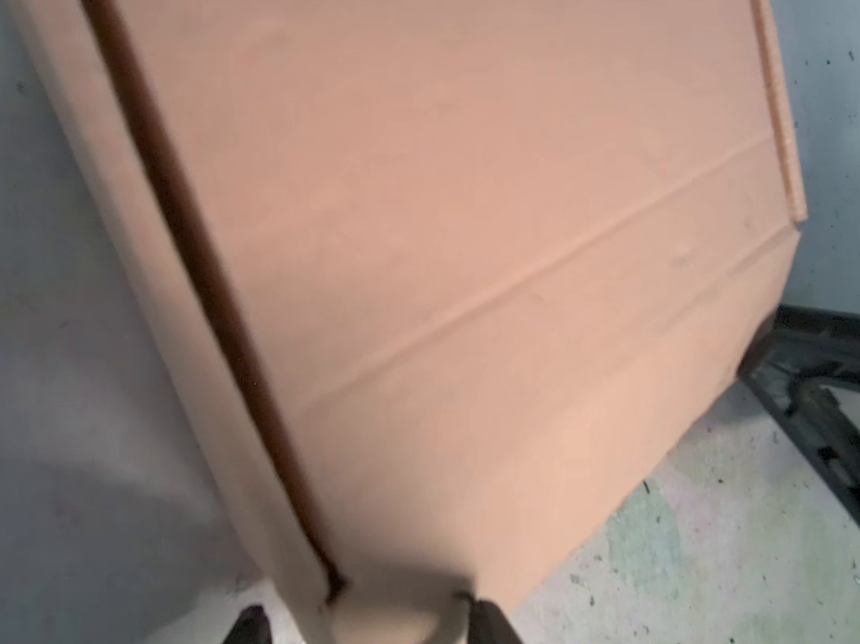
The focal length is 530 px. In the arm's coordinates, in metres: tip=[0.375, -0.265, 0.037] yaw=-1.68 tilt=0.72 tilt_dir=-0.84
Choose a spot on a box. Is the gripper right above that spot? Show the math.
Box: pixel (399, 33)
Spot straight below the gripper: (361, 629)
Error right in the image ≈ -0.009 m, ignoring height (the point only appears right of the landing spot because of the viewpoint)
Error up in the image ≈ 0.085 m
Image right, in the arm's axes = (cos(yaw), sin(yaw)) = (cos(-1.68), sin(-1.68)) = (-0.109, -0.994)
Image up, in the arm's axes = (-sin(yaw), cos(yaw)) = (0.994, -0.109)
Move = error right × image right + error up × image up = -0.009 × (-0.109, -0.994) + 0.085 × (0.994, -0.109) = (0.085, 0.000) m
New position = tip + move = (0.375, -0.265) + (0.085, 0.000) = (0.460, -0.265) m
Distance to move = √(0.085² + 0.000²) = 0.085 m
Lined up (within 0.02 m)? 0.085 ≥ 0.02, so no
